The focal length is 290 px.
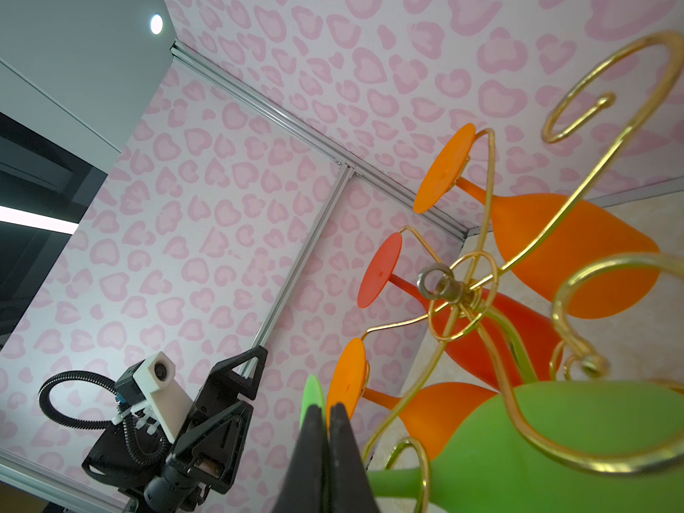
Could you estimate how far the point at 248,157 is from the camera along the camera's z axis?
79.8 centimetres

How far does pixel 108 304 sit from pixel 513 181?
39.28 inches

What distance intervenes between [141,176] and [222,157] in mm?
216

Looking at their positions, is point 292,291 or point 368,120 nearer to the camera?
point 368,120

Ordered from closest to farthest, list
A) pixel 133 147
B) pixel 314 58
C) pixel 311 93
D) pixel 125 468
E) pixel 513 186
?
pixel 125 468 → pixel 314 58 → pixel 513 186 → pixel 311 93 → pixel 133 147

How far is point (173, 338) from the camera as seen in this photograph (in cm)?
73.4

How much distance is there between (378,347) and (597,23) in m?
0.734

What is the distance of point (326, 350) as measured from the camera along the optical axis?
821 mm

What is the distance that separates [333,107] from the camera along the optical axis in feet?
2.271

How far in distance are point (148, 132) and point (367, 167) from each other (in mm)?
609

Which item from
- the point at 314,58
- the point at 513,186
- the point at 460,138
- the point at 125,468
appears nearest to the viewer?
the point at 460,138

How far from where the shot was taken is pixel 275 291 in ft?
2.620

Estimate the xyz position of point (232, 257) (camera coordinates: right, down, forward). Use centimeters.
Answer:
(-30.6, 0.3, 77.9)

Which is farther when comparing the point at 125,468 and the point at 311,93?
the point at 311,93

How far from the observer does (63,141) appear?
1.768 metres

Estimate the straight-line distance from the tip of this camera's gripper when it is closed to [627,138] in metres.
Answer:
0.141

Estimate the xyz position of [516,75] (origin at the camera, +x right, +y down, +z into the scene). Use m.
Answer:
(0.246, -0.241, 0.429)

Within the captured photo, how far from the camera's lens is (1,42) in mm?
1238

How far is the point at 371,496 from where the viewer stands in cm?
6.1

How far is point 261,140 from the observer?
0.806 metres

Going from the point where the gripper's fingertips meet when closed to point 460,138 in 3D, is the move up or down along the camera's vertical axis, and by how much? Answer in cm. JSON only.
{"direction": "up", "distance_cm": 14.0}

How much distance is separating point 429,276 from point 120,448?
0.380m

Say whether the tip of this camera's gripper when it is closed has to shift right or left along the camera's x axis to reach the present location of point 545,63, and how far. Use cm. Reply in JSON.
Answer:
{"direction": "right", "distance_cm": 27.3}

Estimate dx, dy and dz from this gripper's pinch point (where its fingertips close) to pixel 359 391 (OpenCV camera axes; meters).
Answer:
(0.019, 0.041, 0.117)

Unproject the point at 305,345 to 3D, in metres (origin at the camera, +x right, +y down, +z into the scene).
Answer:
(-0.107, 0.237, 0.810)

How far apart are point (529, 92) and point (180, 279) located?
823 millimetres
